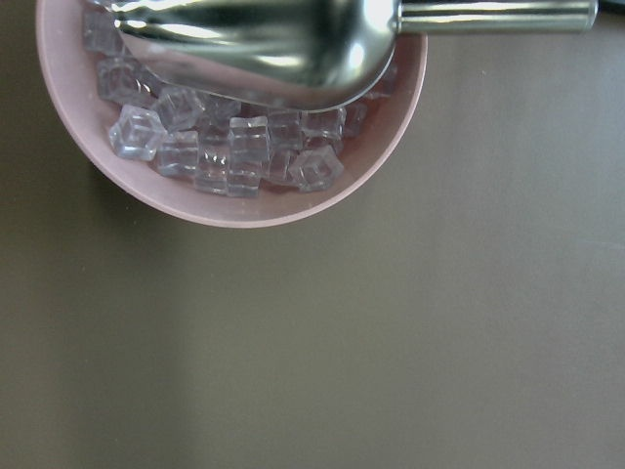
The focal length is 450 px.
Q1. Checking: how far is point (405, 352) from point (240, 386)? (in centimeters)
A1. Close to 13.5cm.

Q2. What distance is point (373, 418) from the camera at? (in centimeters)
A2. 36.9cm.

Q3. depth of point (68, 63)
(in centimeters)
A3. Close to 24.0cm.

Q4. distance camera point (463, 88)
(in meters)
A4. I'd estimate 0.360m.

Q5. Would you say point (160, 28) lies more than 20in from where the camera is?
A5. No

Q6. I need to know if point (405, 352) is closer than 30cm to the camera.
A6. No

